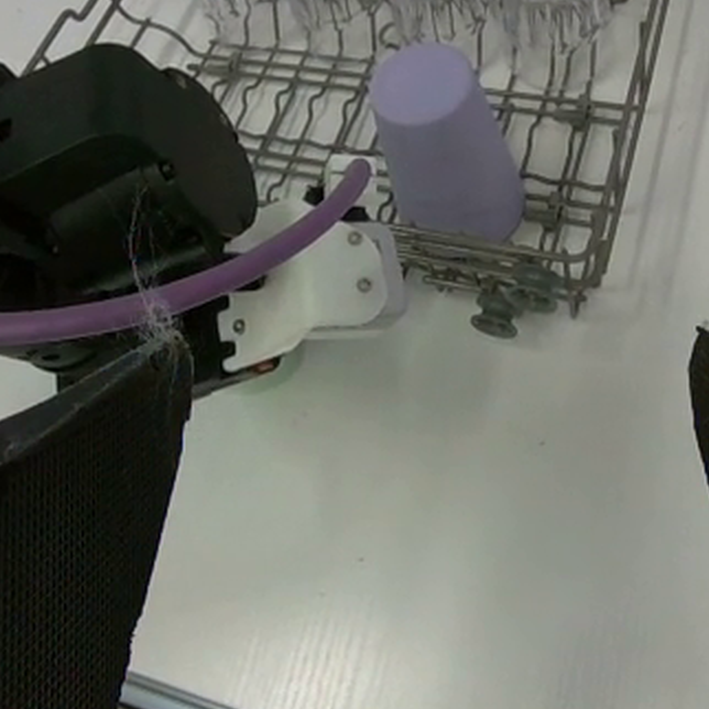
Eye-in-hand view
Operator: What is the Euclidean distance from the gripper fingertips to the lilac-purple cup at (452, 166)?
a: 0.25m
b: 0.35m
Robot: b
